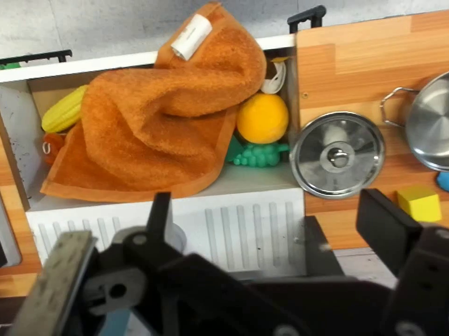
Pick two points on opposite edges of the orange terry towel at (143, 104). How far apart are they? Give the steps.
Physical size: about 16.5 cm
Edge pixels: (93, 80), (228, 144)
Size in the image = sqrt((228 - 93)^2 + (144 - 80)^2) = 149 px
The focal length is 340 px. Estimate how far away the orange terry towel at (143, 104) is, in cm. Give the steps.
Distance from the camera = focal length * physical size / size in the image = 340 * 16.5 / 149 = 37.7 cm
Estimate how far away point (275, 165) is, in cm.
42.8
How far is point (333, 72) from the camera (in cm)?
34.2
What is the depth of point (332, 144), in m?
0.354
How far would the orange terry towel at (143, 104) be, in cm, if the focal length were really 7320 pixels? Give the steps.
Distance from the camera = focal length * physical size / size in the image = 7320 * 16.5 / 149 = 810.6 cm
